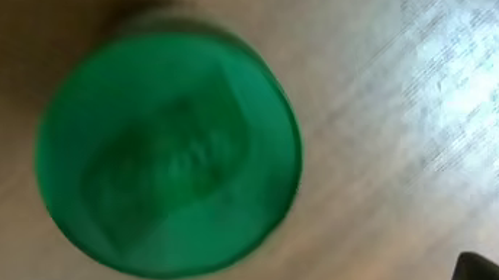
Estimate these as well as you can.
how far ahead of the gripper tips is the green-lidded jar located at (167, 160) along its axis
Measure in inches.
1.0 inches
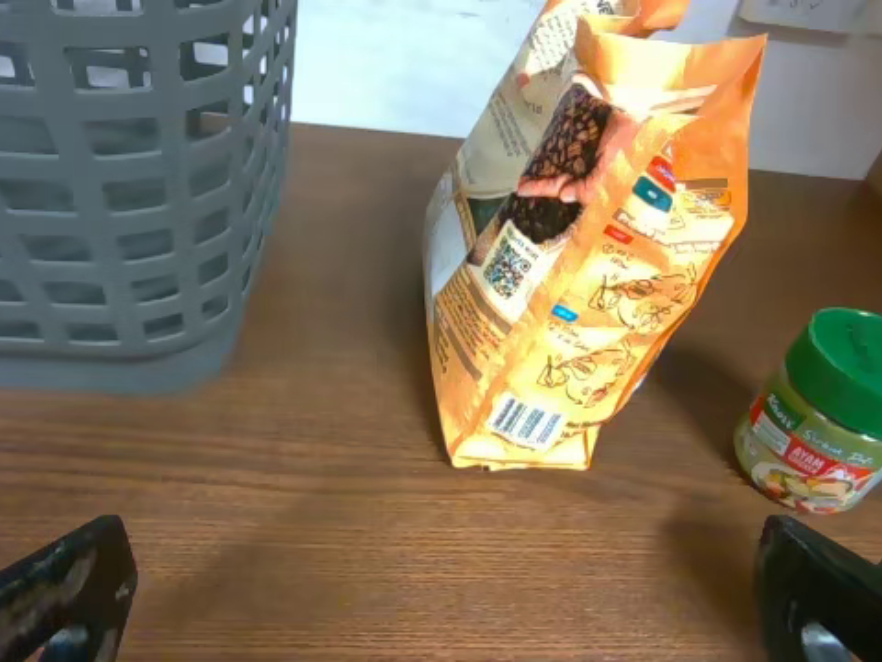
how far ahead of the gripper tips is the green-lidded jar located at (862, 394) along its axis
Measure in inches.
5.7 inches
